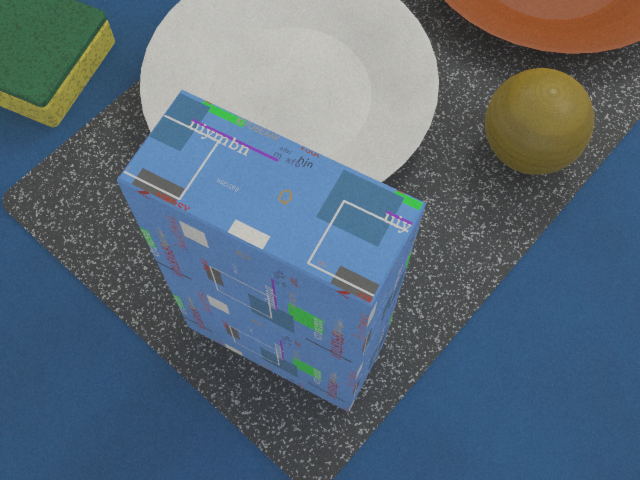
Query: What's the distance from my viewpoint to pixel (567, 380)?
Result: 0.392 metres.
Query: what depth is the plate located at (303, 73) at
Result: 0.459 metres.
Query: From the viewpoint of this shot, is the ball located at (539, 121) under 1 metre away?
Result: Yes.
Query: Distance of the box located at (272, 244) from the lens?
Result: 0.242 metres.
Query: Would you say pixel (559, 183) or pixel (358, 175) is farther from the camera?
Result: Pixel (559, 183).
Query: Find out if pixel (5, 101) is farther than 0.2 metres from the camera
Result: Yes.
Query: Give the depth of pixel (530, 276) relative to the camera.
Result: 0.415 metres.
Query: Any idea how far the ball located at (539, 121) is from the plate located at (303, 73)?
Result: 0.144 metres.
